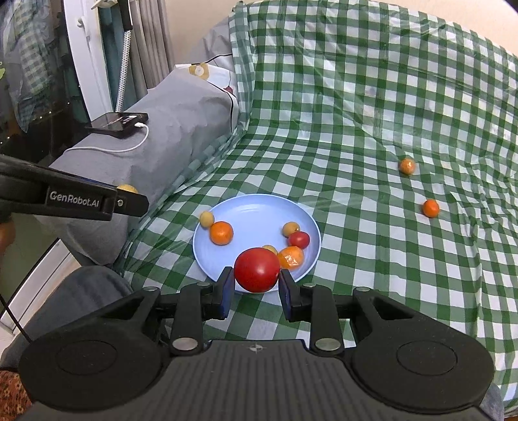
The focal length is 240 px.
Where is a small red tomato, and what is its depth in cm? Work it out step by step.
Position in the image: (299, 239)
Edges: (289, 236), (309, 242)
Size in the image = √((309 - 289)² + (242 - 236)²) = 21 px
True size ≈ 3.3 cm
Distance from the camera = focal length · true size / size in the image = 240 · 3.3 / 21 = 37.7 cm
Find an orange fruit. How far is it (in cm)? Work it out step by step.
Position in the image: (220, 233)
Edges: (209, 233), (233, 233)
Size in the image = 233 - 209 = 24 px
True size ≈ 3.7 cm
Distance from the camera = focal length · true size / size in the image = 240 · 3.7 / 24 = 37.0 cm
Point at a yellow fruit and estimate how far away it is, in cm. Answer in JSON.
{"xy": [206, 218], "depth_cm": 38.2}
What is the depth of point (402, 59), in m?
0.462
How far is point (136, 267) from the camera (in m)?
0.362
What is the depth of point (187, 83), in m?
0.527
